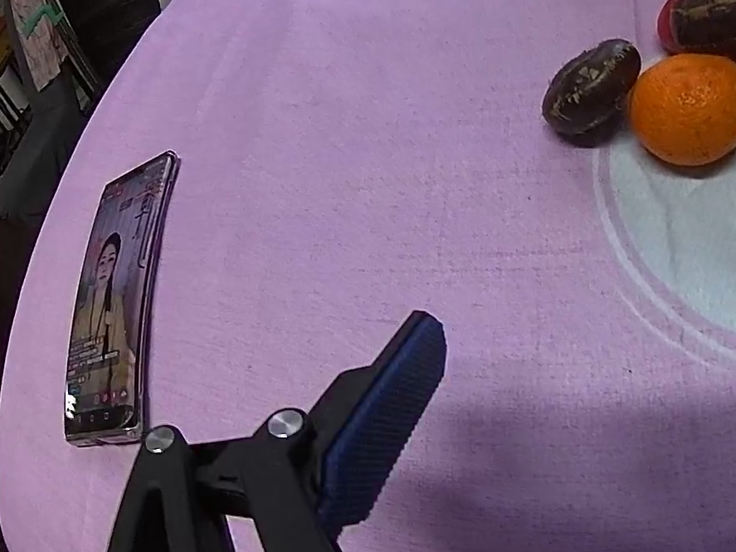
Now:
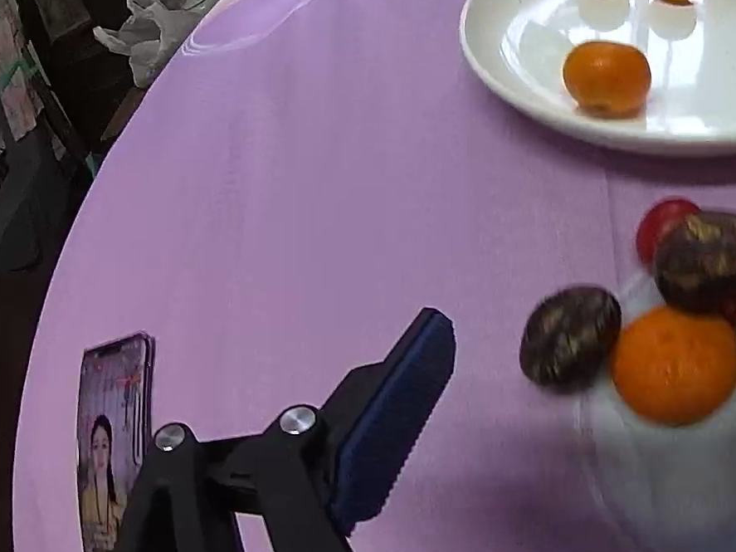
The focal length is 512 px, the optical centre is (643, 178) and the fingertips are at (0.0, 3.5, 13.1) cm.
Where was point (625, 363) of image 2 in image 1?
[641, 93]
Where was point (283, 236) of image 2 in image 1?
[322, 53]
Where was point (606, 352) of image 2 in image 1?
[625, 90]
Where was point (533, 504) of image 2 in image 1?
[548, 245]
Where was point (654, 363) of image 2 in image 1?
[668, 86]
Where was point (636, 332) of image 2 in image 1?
[653, 71]
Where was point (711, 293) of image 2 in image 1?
[722, 25]
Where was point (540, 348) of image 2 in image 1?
[562, 87]
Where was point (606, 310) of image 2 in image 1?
[626, 49]
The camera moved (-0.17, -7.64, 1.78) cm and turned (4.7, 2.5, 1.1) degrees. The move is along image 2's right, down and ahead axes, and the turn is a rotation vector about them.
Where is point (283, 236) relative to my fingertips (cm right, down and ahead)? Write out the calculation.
Same point in image 1: (322, 53)
Lens distortion: too large to triangulate
Estimated depth ≈ 21.5 cm
Right of the camera ≈ -18.6 cm
Down from the camera ≈ 3.0 cm
Offset = (right, down, depth) − fingertips = (-18.6, 3.0, 21.5) − (0.0, 3.5, 13.1) = (-18.6, -0.5, 8.4) cm
Between the fingers? no
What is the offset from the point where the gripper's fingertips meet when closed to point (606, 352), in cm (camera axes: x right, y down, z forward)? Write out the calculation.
Same point in image 1: (625, 90)
Lens distortion: small
With the camera's turn undone = (625, 90) rotated by (-4.7, -2.5, -1.1) degrees = (602, 133)
Disparity in y = 133 − 352 = -219 px
Pixels from centre = 133 − 178 = -45 px
Depth = (focal length × move down − pixels from centre × move ahead) / disparity = (512 × (-7.64) − (-45) × 1.78) / (-219) = (-3911.68 − (-80.1)) / (-219) = -3831.58 / (-219) = 17.5 cm
Right of the camera ≈ -1.3 cm
Down from the camera ≈ 6.2 cm
Offset = (right, down, depth) − fingertips = (-1.3, 6.2, 17.5) − (0.0, 3.5, 13.1) = (-1.3, 2.7, 4.4) cm
Between the fingers? no
